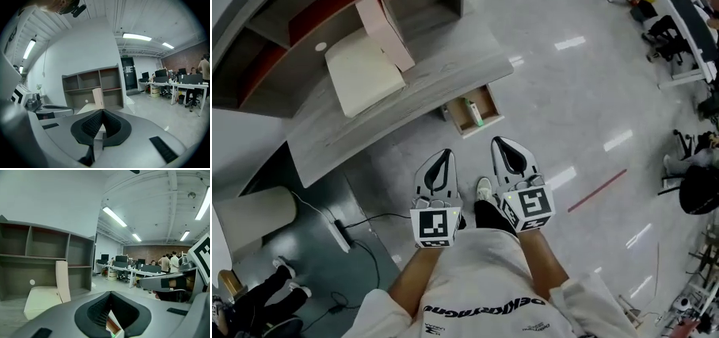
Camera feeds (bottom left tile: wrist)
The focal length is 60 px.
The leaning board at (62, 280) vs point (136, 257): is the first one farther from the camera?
No.
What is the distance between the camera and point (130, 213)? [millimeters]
2045 mm.
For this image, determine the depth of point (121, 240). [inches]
184.5 in.
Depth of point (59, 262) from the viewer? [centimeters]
35.7 cm.
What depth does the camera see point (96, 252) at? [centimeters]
373.5 cm.
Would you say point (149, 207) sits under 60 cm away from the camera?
No.
